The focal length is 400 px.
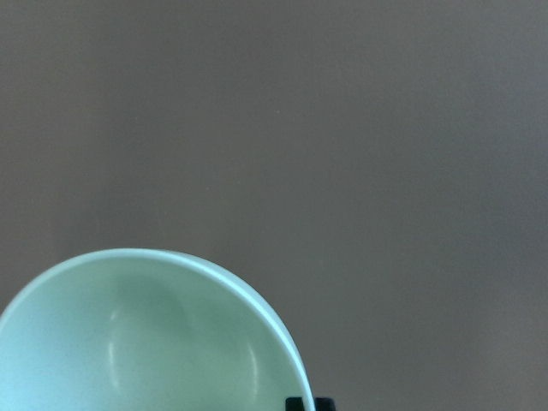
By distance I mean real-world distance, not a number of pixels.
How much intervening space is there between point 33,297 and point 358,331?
0.156m

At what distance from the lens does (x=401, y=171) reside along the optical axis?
0.675 feet

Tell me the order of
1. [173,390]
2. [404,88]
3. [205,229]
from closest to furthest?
[173,390] < [404,88] < [205,229]

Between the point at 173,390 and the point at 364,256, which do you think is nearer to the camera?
the point at 173,390

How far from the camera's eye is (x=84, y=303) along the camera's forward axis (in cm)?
17.4

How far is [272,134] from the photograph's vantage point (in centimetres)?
22.1

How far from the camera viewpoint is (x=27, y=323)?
0.544ft

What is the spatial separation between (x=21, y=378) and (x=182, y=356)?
0.066 m

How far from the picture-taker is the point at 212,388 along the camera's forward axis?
182 mm

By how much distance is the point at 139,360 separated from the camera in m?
0.181

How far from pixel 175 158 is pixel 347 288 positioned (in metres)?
0.123

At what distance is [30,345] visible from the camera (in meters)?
0.166

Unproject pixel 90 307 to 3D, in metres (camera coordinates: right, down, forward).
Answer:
(-0.082, 0.046, 0.175)

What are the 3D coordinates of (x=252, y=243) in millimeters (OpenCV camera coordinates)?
(-13, 22, 224)

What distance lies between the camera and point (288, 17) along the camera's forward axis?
8.57 inches

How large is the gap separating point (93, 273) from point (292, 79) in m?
0.140

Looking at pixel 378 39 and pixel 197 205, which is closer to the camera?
pixel 378 39

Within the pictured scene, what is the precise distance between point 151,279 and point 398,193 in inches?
5.09

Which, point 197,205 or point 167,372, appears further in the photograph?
point 197,205

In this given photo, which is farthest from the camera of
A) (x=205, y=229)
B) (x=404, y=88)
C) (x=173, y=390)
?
(x=205, y=229)

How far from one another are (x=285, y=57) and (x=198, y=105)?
0.187 ft

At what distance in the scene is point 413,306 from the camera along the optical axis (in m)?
0.205

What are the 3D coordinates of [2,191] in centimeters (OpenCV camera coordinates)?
(-18.0, -0.8, 26.1)
